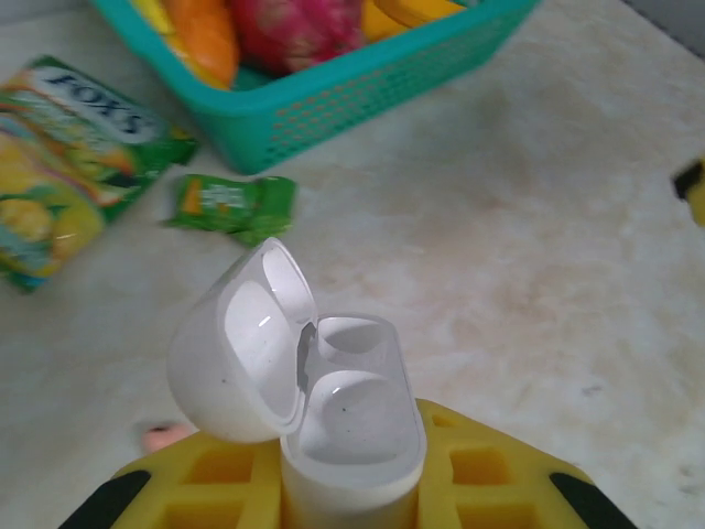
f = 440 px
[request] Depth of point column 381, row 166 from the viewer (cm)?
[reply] 34.2
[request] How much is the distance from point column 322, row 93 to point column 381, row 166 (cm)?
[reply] 10.0
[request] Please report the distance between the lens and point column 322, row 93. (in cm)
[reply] 25.4
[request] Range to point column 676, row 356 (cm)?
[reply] 30.6
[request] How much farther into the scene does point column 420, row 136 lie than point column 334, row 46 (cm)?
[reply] 6.4
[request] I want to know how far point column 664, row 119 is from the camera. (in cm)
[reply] 43.4
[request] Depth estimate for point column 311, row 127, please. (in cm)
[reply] 29.4
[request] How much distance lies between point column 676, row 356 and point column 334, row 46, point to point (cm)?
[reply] 32.7
